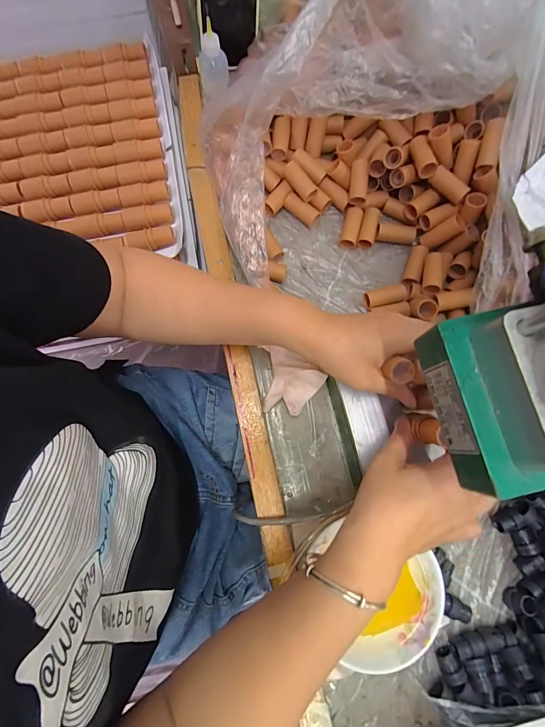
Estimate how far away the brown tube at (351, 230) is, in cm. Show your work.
Endpoints: (355, 206), (346, 248)
Real span ~ 5.3 cm
Apparent span = sqrt((355 - 346)**2 + (248 - 206)**2) = 43 px
Focal length ~ 350 px
Depth = focal length * real span / apparent span = 350 * 5.3 / 43 = 43.1 cm
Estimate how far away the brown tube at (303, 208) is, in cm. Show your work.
Endpoints: (285, 198), (316, 221)
Real span ~ 4.8 cm
Apparent span = sqrt((316 - 285)**2 + (221 - 198)**2) = 39 px
Depth = focal length * real span / apparent span = 350 * 4.8 / 39 = 43.1 cm
